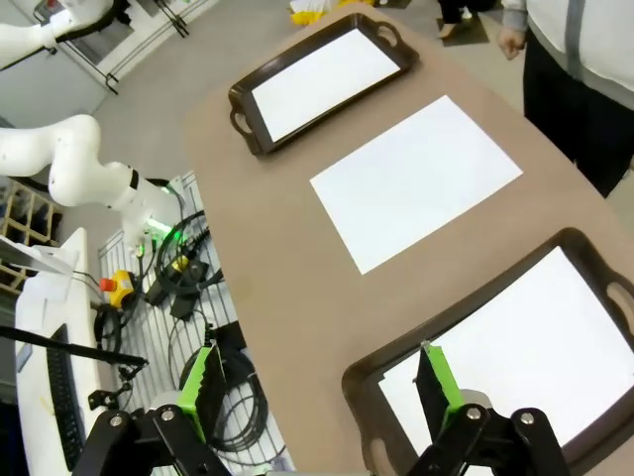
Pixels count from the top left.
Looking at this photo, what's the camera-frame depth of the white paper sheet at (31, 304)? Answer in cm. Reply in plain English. 106.9 cm from the camera.
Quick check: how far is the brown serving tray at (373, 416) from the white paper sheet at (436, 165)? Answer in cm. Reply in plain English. roughly 38.9 cm
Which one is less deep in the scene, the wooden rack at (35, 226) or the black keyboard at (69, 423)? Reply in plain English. It's the black keyboard.
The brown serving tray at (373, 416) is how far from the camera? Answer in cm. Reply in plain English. The depth is 43.4 cm.
